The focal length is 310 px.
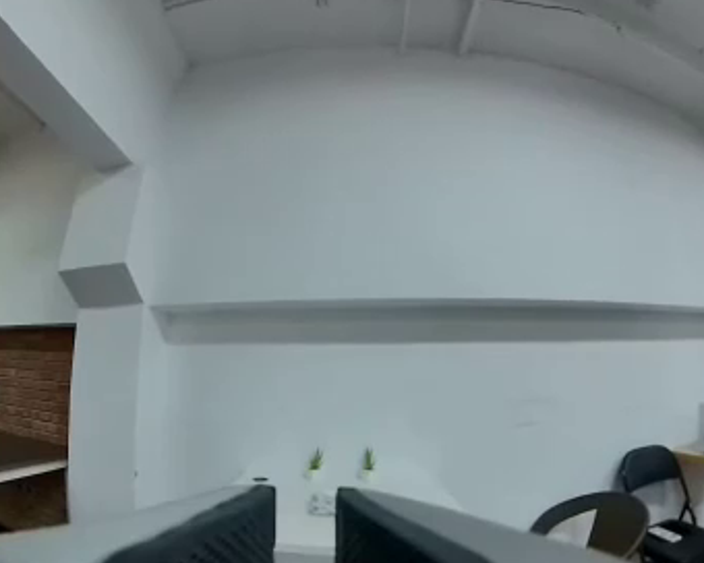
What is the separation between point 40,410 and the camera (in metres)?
1.178

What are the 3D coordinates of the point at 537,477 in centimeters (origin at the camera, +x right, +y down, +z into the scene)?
(88.6, 85.2, 117.7)

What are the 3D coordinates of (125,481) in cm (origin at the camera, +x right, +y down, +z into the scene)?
(-94.1, 82.0, 92.1)

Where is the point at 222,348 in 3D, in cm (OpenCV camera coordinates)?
(-59.5, 30.3, 132.8)

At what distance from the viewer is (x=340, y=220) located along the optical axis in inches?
54.11

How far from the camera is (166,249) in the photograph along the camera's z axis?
1314 mm

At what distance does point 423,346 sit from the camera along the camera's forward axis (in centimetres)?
136.0

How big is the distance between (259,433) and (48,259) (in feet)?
5.277

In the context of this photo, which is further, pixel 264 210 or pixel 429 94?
pixel 429 94

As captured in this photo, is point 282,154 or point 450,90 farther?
point 450,90

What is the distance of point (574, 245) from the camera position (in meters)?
1.386

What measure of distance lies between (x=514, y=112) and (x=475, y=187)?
669 millimetres

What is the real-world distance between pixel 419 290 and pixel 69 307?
1.751 meters

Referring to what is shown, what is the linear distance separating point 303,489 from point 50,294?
5.577 ft

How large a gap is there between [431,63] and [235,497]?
90.09 inches

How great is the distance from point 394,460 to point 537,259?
3.560 ft

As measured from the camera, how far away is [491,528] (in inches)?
2.61

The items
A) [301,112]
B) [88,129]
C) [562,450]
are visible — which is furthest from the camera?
[301,112]

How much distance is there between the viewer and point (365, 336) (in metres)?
1.368

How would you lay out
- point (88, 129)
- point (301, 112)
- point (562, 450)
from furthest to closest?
point (301, 112) > point (562, 450) > point (88, 129)

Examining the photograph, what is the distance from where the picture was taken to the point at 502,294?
1282mm

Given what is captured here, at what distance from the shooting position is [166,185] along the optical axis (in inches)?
56.28

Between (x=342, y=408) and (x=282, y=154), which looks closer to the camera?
(x=342, y=408)
